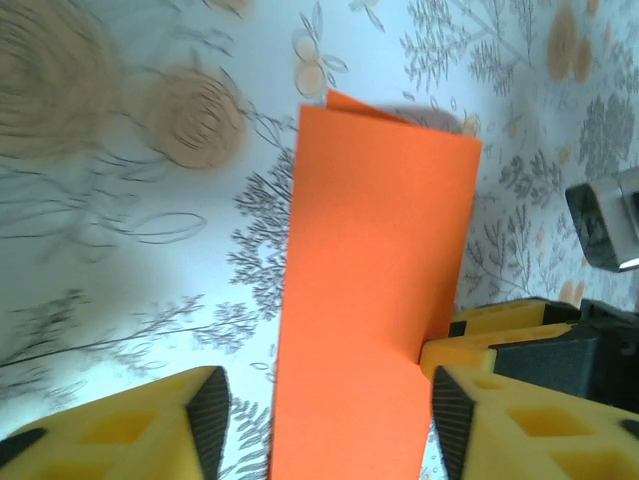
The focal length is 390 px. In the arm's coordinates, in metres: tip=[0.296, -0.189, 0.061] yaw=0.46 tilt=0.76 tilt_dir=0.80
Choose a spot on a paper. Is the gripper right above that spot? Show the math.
Paper: at (374, 300)
Going straight down, the gripper lands at: (234, 322)
Gap right in the image ≈ 0.061 m
Gap up in the image ≈ -0.007 m, after correcting for the viewing angle (in raw pixels, the point is above the landing spot)
Image right, in the arm's axes = (cos(yaw), sin(yaw)) = (cos(0.46), sin(0.46)) = (0.896, 0.444)
Image up, in the arm's axes = (-sin(yaw), cos(yaw)) = (-0.444, 0.896)
Move = gap right × image right + gap up × image up = 0.061 × (0.896, 0.444) + (-0.007) × (-0.444, 0.896) = (0.058, 0.021) m
Goal = tip + move = (0.296, -0.189) + (0.058, 0.021) = (0.354, -0.168) m
Distance to move = √(0.058² + 0.021²) = 0.062 m
Lined up (within 0.02 m)? 0.062 ≥ 0.02, so no
